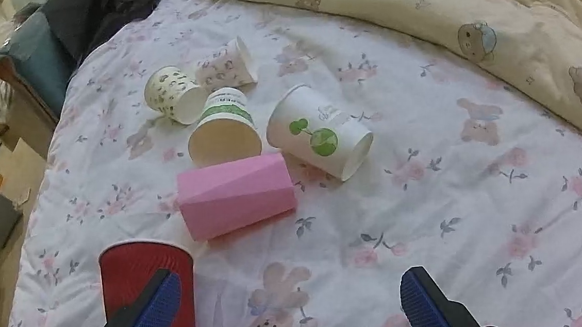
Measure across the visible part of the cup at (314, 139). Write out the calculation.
Physical size ≈ 5.6 cm
Endpoints: (302, 159), (337, 107)
Size in pixels = √((337 - 302)² + (159 - 107)²) = 63 px
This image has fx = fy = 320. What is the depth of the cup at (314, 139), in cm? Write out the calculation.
Depth = focal length · physical size / size in pixels = 320 · 5.6 / 63 = 28.4 cm
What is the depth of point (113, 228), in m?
0.329
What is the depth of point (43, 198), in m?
0.371
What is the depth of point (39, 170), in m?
1.316
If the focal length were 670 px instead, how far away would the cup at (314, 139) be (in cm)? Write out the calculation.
Depth = focal length · physical size / size in pixels = 670 · 5.6 / 63 = 59.6 cm
